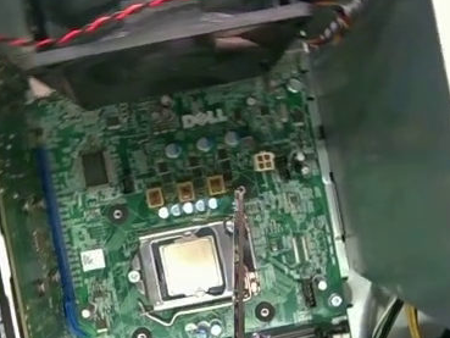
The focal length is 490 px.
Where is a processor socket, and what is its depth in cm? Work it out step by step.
Position in the image: (185, 264)
Opposite edges: (179, 228), (192, 305)
Size in pixels = sqrt((192 - 179)**2 + (305 - 228)**2) = 78 px
Real size ~ 4.6 cm
Depth = focal length * real size / size in pixels = 490 * 4.6 / 78 = 28.9 cm
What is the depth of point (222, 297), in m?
0.285
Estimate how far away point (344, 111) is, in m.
0.256
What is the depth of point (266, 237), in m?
0.291
